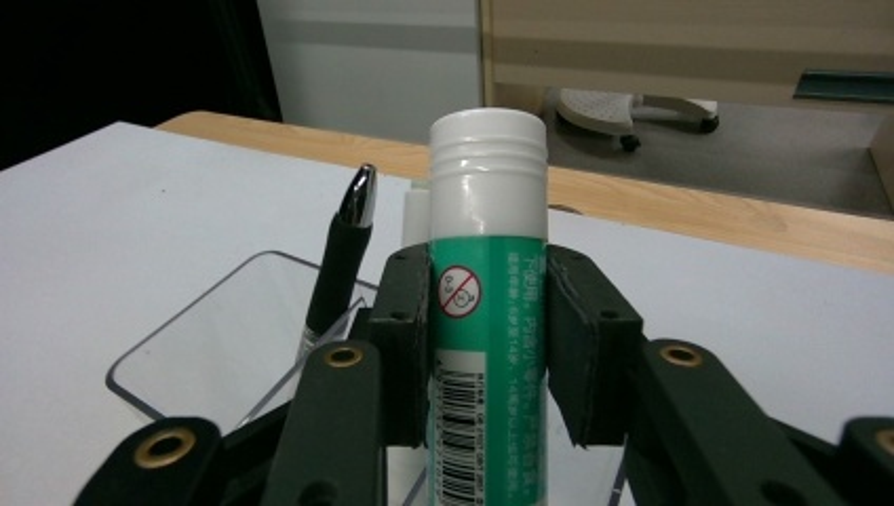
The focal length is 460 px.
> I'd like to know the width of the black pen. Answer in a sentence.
I'd put it at 1.0 cm.
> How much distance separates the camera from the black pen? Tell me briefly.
Approximately 12.5 cm.
